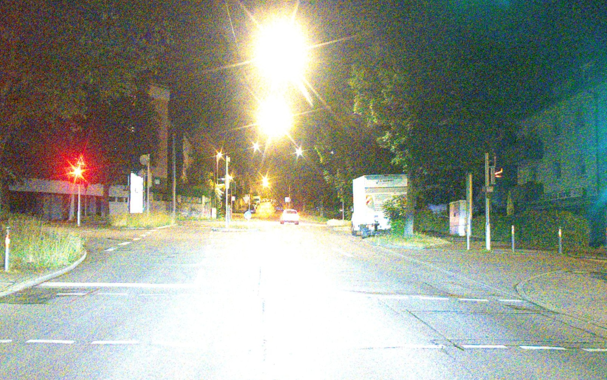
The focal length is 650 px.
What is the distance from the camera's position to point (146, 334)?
7.72 meters

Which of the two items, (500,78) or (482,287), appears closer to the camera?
(482,287)

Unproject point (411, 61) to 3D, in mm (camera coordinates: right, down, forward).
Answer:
(4850, -5494, 29464)

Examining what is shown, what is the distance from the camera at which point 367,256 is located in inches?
843

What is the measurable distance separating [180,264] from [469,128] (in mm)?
13782

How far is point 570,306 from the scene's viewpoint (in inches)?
417

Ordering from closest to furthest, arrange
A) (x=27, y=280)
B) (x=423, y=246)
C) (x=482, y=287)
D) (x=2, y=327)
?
1. (x=2, y=327)
2. (x=27, y=280)
3. (x=482, y=287)
4. (x=423, y=246)

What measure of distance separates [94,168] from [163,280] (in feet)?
117

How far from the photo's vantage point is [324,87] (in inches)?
1688

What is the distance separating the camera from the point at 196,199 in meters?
71.7

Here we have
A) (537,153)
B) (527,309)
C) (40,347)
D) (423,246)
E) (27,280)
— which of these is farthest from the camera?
(537,153)

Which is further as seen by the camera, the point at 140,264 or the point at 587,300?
the point at 140,264

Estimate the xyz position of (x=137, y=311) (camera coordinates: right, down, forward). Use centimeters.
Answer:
(-243, 169, 942)

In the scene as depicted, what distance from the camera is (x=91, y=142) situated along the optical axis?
48.1 m

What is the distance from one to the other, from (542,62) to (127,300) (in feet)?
72.0

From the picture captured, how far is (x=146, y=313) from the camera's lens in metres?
9.21

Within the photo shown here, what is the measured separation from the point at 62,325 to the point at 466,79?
68.0 feet

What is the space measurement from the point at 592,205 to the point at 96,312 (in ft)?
113

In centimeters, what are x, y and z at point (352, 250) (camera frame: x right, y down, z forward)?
(181, 215, 2442)

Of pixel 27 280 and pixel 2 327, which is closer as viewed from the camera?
pixel 2 327

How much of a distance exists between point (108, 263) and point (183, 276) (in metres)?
3.70

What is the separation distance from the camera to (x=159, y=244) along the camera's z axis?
25.0m

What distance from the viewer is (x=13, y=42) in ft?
54.0
